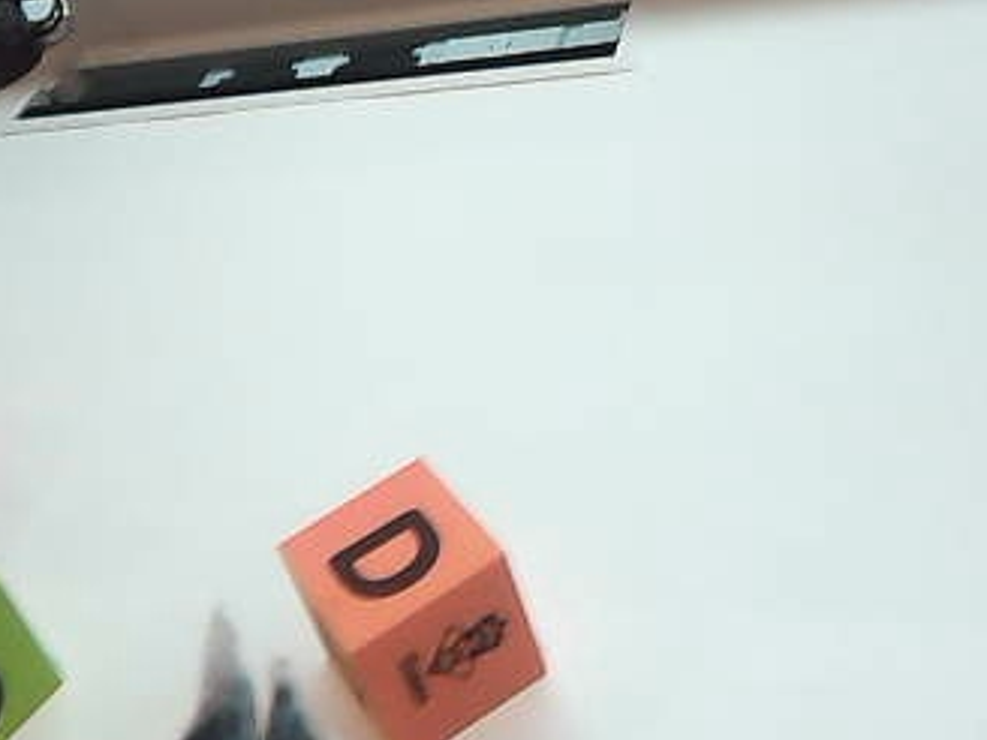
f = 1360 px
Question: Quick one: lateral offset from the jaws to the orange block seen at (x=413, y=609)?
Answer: 0.5 inches to the right

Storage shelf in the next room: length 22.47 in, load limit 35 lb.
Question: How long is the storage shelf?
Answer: The storage shelf is 22.47 in long.

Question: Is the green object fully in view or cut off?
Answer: It is cut off by the left edge of the photo.

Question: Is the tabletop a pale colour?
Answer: Yes, the surface is a pale whitish colour.

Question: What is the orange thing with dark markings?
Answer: A toy letter block

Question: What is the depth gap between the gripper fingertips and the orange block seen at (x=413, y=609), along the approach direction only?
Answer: 7.5 inches

